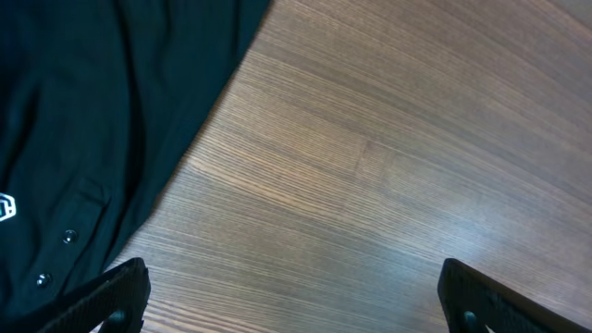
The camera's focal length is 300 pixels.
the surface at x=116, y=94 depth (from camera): 26 cm.
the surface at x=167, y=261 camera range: 28 cm.
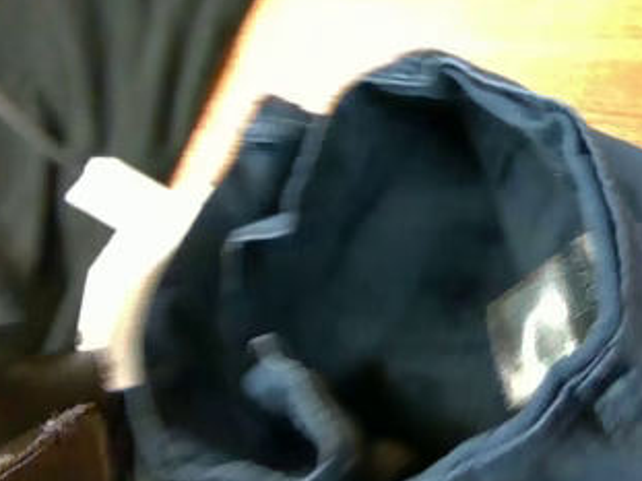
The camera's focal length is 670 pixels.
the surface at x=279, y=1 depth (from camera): 44 cm.
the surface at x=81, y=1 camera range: 50 cm.
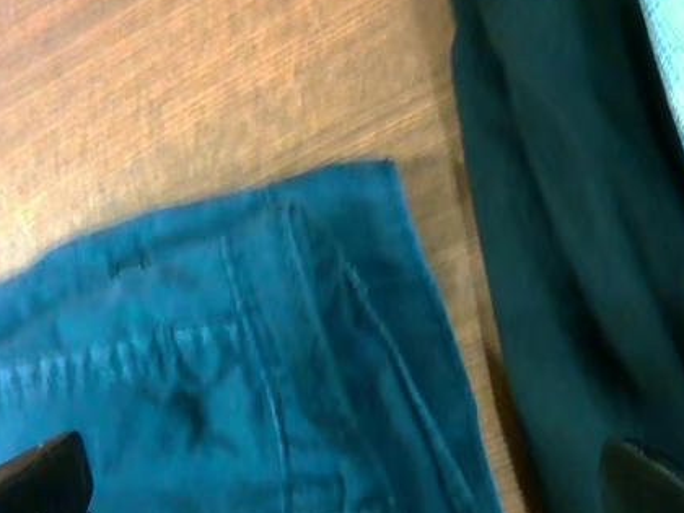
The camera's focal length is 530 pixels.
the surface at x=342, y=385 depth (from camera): 16 cm.
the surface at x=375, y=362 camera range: 16 cm.
